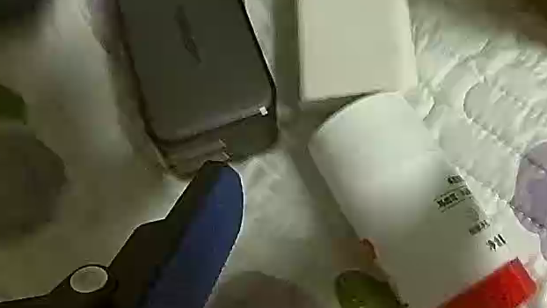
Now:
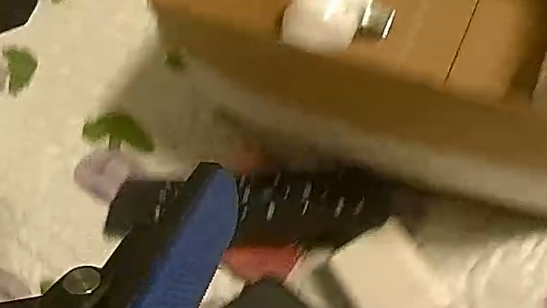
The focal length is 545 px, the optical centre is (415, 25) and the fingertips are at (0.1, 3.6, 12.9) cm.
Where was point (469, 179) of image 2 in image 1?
out of view
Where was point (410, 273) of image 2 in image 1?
[386, 24]
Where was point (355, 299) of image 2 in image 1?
[304, 29]
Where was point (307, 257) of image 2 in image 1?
out of view
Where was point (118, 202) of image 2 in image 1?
out of view
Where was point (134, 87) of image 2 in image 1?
out of view
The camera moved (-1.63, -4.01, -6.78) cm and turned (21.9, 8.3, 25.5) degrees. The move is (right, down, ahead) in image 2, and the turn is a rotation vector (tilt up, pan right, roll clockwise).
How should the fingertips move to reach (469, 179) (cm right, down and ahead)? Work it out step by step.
In image 1: out of view, so can't triangulate
Estimated depth ≈ 24.1 cm
Right of the camera ≈ 2.4 cm
Down from the camera ≈ 7.0 cm
From the fingertips = (right, down, depth) - fingertips = (2.4, 7.0, 24.1) - (0.1, 3.6, 12.9) = (2.3, 3.4, 11.2) cm
Is that point where the fingertips would close? no
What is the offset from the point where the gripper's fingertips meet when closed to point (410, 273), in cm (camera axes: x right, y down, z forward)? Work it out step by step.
In image 1: (386, 24)
Lens distortion: significant, but it mostly cancels in the depth
With the camera's turn undone = (386, 24) rotated by (-21.9, -8.3, -25.5) degrees = (354, 271)
Disparity in x = 354 - 410 = -56 px
Pixels from centre = 354 - 415 = -61 px
Depth = (focal length * move right - pixels from centre * move ahead) / disparity = (545 * (-1.63) - (-61) * (-6.78)) / (-56) = (-888.35 - 413.58) / (-56) = -1301.93 / (-56) = 23.2 cm
Right of the camera ≈ -0.2 cm
Down from the camera ≈ 11.3 cm
From the fingertips = (right, down, depth) - fingertips = (-0.2, 11.3, 23.2) - (0.1, 3.6, 12.9) = (-0.3, 7.7, 10.3) cm
Is that point where the fingertips would close? no
